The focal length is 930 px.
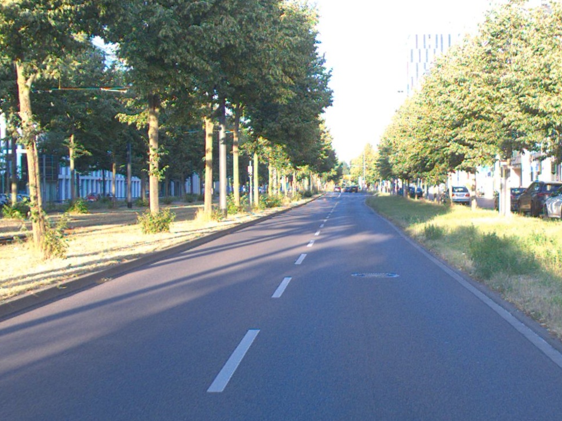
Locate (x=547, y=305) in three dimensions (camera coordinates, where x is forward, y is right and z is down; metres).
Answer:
(10.98, 3.20, 1.09)

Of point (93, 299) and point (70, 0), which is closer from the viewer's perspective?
point (93, 299)

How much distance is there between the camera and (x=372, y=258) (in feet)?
67.3

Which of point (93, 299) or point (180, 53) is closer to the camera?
point (93, 299)

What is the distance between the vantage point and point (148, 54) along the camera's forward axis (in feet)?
81.2

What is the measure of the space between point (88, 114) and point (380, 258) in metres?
42.0

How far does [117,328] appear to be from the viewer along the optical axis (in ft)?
34.4

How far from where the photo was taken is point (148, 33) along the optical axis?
25516mm

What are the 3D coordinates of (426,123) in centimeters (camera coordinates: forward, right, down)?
(5522, 870, -495)

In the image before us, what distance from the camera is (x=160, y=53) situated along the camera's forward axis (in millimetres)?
24760

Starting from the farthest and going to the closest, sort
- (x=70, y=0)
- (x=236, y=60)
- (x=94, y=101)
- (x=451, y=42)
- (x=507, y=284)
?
(x=94, y=101) → (x=451, y=42) → (x=236, y=60) → (x=70, y=0) → (x=507, y=284)

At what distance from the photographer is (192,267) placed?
735 inches

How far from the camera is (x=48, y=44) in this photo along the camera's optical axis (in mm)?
17792

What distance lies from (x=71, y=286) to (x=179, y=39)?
1373 centimetres

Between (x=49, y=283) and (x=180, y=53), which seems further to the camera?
(x=180, y=53)

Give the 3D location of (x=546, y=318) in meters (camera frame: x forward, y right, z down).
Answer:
(10.14, 2.94, 1.15)

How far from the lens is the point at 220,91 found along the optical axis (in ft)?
114

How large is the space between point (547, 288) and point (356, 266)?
262 inches

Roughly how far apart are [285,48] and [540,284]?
17879mm

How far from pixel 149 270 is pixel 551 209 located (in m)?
22.1

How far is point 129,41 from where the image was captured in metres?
25.0

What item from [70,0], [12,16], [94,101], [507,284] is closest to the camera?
[507,284]

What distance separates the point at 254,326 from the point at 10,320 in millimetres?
2985
